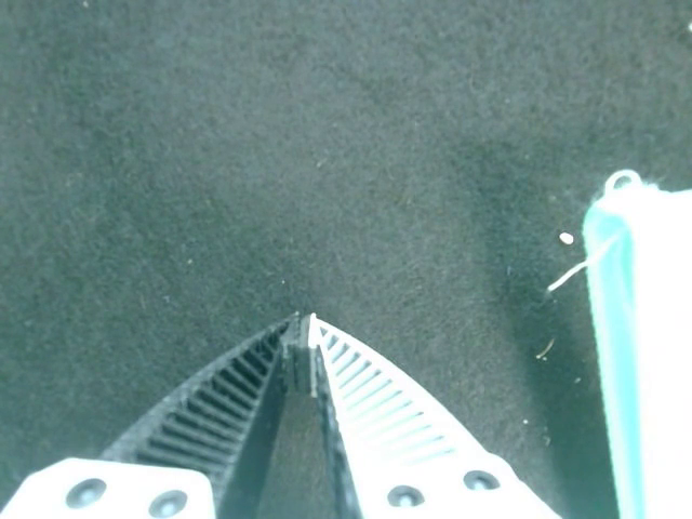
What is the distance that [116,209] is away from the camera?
0.502 ft

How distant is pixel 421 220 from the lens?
0.484ft

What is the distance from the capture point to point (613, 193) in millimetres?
144

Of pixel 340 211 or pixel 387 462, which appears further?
pixel 340 211

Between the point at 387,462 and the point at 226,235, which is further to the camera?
the point at 226,235

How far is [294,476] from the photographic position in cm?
14.5

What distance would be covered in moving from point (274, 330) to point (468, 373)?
0.060 m

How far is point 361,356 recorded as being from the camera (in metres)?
0.110

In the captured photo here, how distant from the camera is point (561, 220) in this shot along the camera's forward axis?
0.145 metres

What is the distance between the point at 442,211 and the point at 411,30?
0.057m

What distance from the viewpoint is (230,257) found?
5.91 inches

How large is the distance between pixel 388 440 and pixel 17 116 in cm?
15.3

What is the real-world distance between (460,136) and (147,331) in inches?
4.43

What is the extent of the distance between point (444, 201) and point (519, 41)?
5.4 cm

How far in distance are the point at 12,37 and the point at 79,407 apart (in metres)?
0.120

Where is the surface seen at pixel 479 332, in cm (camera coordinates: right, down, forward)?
(3.9, 2.3, 14.5)

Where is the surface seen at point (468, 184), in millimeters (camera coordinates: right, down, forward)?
(37, -22, 147)

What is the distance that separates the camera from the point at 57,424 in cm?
15.0

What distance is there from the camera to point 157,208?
15.2 centimetres

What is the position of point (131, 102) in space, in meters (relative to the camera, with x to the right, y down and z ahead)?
(-0.068, -0.049, 0.155)
